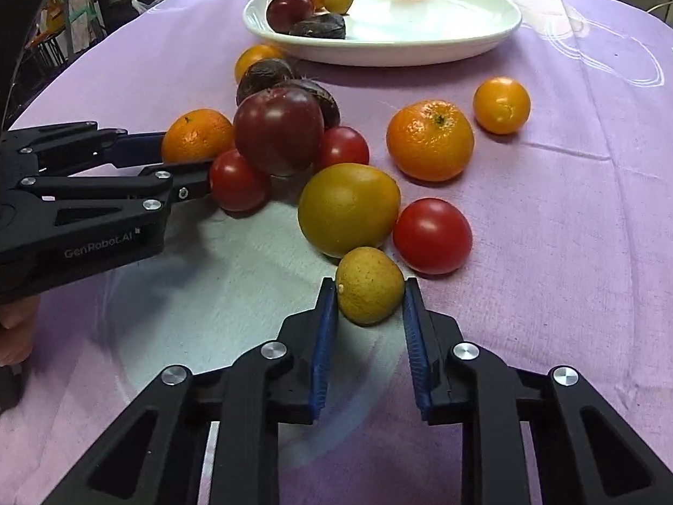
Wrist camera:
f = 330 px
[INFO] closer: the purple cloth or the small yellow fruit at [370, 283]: small yellow fruit
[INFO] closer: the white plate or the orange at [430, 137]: orange
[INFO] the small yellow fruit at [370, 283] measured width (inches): 1
